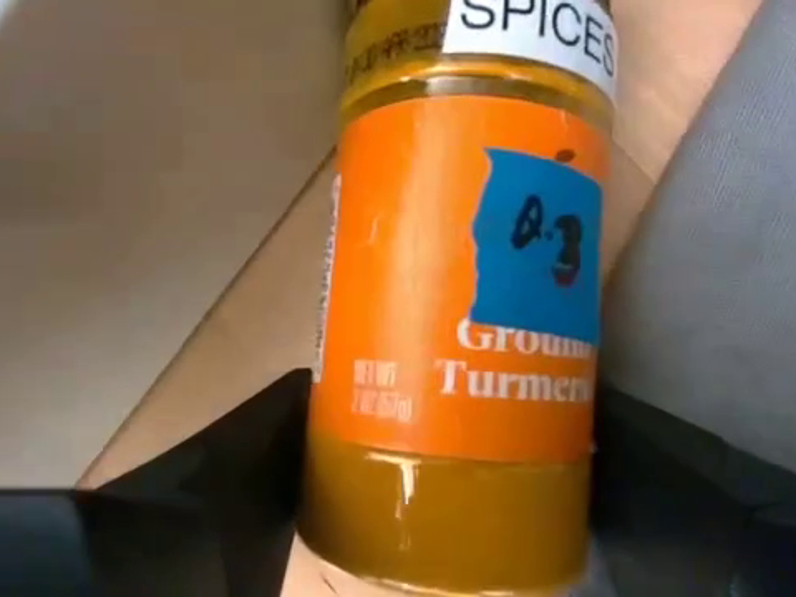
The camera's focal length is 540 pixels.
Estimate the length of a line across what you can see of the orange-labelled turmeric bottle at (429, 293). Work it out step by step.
Physical span ≈ 4.2 cm
Edge pixels: (327, 288), (598, 303)
Span in pixels = √((598 − 327)² + (303 − 288)²) = 271 px
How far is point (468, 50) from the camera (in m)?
0.073
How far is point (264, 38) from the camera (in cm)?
7.8
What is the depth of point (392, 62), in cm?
7.7
